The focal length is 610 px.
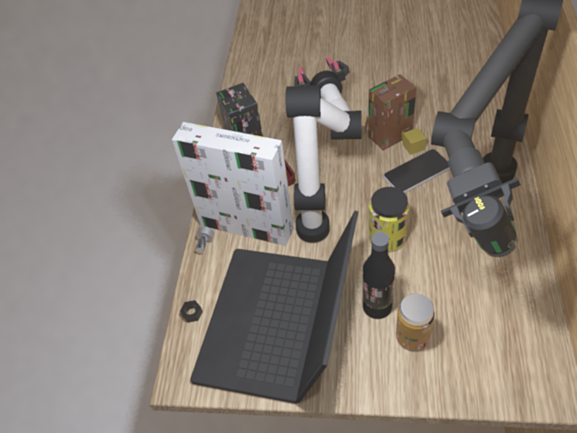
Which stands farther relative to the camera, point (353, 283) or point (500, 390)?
point (353, 283)

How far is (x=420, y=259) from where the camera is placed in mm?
1300

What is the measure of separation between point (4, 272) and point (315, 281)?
1.410m

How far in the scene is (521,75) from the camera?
116.4cm

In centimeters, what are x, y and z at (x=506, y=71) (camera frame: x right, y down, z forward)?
(37.5, -25.0, 105.3)

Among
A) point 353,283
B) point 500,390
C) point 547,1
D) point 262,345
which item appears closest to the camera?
point 547,1

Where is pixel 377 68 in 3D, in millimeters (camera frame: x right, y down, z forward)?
(247, -409, 1699)

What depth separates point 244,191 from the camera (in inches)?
49.06

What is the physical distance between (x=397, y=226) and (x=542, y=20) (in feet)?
1.511

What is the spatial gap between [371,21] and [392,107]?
54.4 cm

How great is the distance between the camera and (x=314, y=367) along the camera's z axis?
1.033m

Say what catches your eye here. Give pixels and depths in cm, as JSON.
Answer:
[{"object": "jar", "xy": [389, 215], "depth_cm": 122.1}, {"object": "bolt", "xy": [203, 238], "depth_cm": 135.4}, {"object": "box", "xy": [391, 111], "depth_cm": 141.7}]

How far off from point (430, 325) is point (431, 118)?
2.111 feet

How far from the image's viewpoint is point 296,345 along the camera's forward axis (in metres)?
1.189

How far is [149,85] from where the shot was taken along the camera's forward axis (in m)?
2.771

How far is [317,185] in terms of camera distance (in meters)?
1.248

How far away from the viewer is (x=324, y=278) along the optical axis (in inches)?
49.76

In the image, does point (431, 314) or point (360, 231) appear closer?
point (431, 314)
